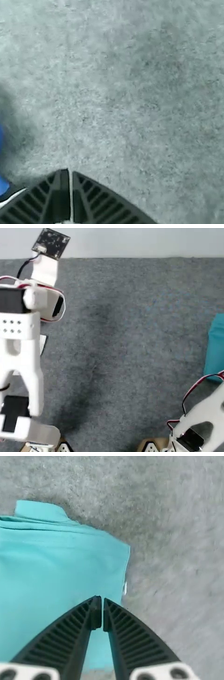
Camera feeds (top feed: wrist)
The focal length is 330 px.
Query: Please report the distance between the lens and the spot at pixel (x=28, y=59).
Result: 337 millimeters
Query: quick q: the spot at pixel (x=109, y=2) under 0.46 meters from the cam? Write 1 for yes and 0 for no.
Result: 1
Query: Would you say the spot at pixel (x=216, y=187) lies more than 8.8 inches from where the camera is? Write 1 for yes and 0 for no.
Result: 1
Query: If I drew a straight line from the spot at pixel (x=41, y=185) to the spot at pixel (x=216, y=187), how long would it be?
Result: 216 millimeters
